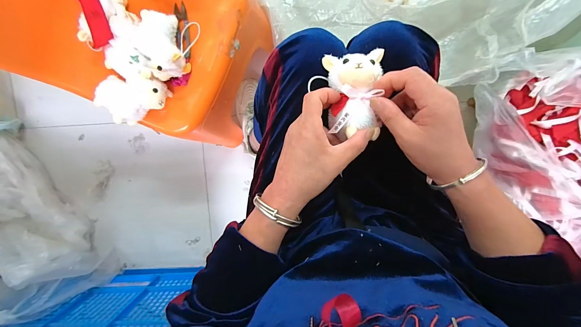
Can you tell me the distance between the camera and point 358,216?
389 millimetres

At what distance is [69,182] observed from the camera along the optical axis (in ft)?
2.821

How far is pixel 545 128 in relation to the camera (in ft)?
1.617

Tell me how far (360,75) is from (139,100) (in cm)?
37.3

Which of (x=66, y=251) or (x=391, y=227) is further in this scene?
(x=66, y=251)

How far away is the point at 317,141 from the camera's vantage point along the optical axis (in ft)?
0.974

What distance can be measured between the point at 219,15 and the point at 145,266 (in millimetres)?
819

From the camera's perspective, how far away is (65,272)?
726 mm

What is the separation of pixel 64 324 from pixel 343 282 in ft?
2.522

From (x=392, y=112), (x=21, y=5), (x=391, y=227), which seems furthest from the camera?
(x=21, y=5)

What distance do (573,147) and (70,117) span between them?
1371 millimetres

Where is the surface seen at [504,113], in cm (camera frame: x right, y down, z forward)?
(37.8, -8.8, 46.7)

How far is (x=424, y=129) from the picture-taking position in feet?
0.904

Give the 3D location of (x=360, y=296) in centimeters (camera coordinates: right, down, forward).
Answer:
(7.0, 13.3, 26.4)

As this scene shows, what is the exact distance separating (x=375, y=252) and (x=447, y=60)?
55.3 cm

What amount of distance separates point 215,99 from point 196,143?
34.9cm

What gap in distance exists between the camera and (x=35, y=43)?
457mm

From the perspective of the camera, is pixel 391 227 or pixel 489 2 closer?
pixel 391 227

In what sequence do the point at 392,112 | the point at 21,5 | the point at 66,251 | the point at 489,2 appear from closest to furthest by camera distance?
the point at 392,112 → the point at 21,5 → the point at 489,2 → the point at 66,251

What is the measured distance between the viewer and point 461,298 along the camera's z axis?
0.296m

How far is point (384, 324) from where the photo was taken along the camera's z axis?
0.735 ft

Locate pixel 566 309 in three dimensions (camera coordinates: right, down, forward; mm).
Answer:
(272, 144, 261)
